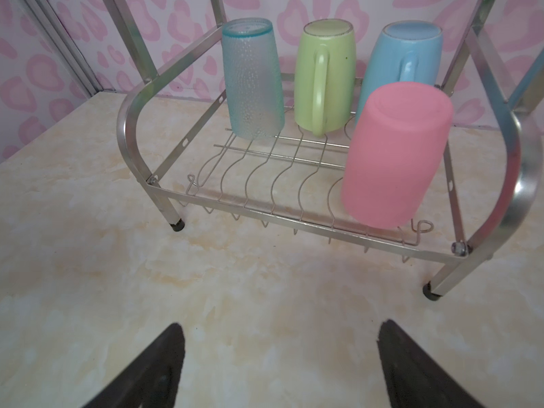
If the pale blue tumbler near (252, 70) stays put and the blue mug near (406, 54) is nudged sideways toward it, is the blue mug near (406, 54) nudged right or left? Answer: Left
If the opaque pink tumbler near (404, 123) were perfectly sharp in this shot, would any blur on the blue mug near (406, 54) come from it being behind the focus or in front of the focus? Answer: Behind the focus
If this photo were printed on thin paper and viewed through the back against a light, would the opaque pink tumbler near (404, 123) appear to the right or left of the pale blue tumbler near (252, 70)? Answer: Left
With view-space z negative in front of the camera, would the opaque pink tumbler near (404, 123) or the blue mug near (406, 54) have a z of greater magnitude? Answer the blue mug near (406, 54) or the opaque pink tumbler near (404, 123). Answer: The blue mug
